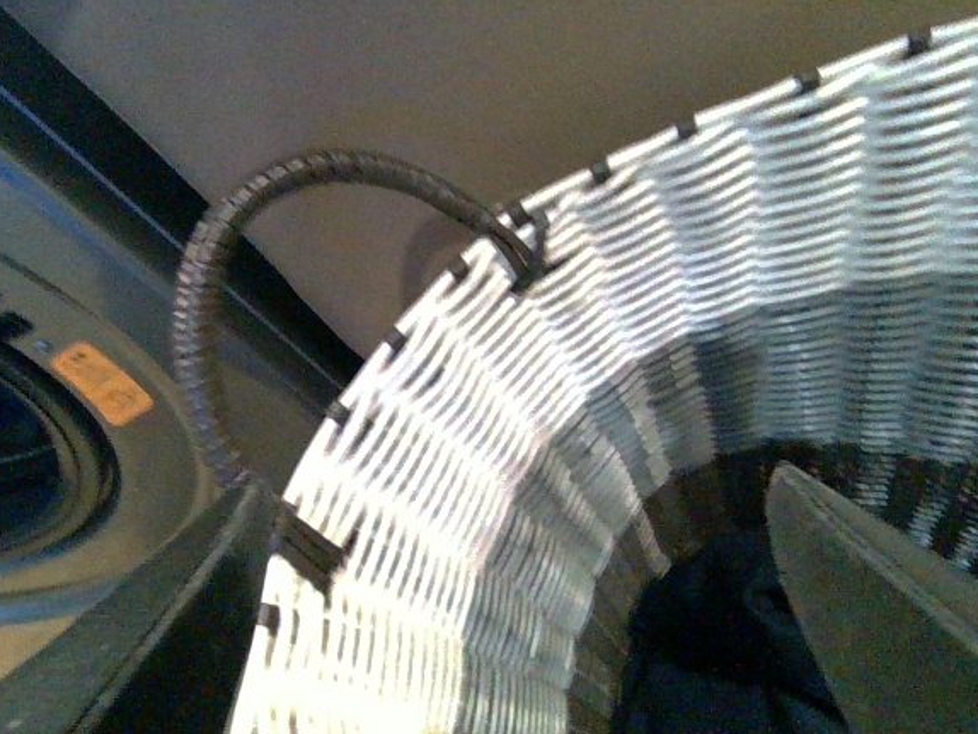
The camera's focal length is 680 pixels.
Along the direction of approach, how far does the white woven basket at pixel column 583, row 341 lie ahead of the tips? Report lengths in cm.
about 19.1 centimetres

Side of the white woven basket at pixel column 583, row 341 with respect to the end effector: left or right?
right

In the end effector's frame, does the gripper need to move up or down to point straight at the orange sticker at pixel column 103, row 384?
down

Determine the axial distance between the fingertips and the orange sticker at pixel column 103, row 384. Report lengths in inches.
about 9.2 inches

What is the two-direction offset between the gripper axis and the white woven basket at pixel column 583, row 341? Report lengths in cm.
5.4 centimetres right; 8.8 centimetres down

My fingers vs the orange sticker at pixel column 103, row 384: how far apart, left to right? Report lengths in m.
0.199 metres left

